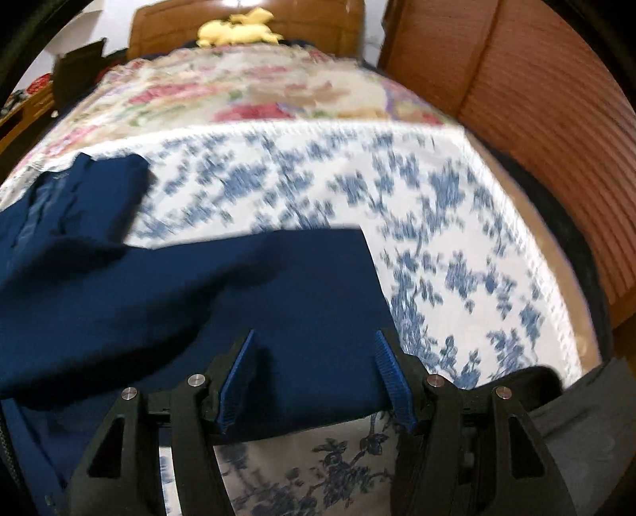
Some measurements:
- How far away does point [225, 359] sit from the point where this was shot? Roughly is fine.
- 9 centimetres
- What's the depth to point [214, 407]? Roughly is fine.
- 6 centimetres
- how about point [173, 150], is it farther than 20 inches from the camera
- no
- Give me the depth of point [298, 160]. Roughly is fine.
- 26 centimetres
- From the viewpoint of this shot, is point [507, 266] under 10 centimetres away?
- no
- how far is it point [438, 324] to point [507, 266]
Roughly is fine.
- 11 centimetres
